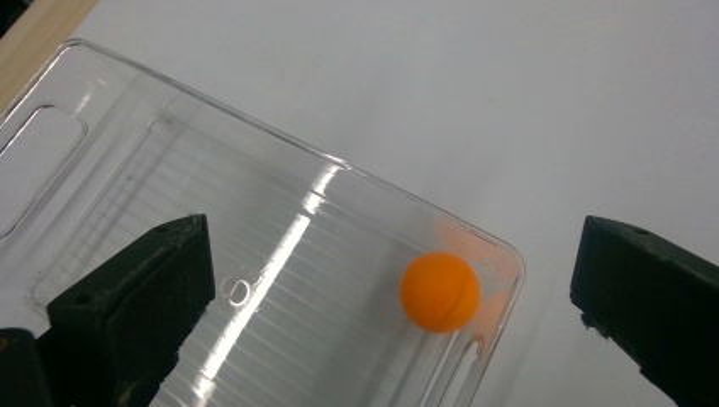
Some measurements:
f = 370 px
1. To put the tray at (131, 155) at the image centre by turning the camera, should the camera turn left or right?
left
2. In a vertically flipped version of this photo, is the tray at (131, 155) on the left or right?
left
